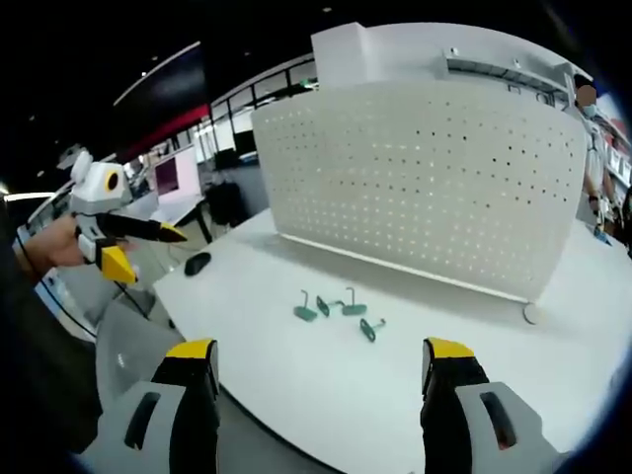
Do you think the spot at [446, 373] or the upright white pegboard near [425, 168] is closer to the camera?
Should be the spot at [446, 373].
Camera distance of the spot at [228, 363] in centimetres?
Roughly 28.4 centimetres.
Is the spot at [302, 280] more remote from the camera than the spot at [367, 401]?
Yes
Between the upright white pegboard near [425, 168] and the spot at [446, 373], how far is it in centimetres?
Looks like 31.9 centimetres.
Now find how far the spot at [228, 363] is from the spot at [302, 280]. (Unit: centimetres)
Best guess: 23.1 centimetres.
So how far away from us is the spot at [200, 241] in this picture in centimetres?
Somewhere near 259.6 centimetres.
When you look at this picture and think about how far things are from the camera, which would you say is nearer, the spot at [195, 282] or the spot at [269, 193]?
The spot at [195, 282].
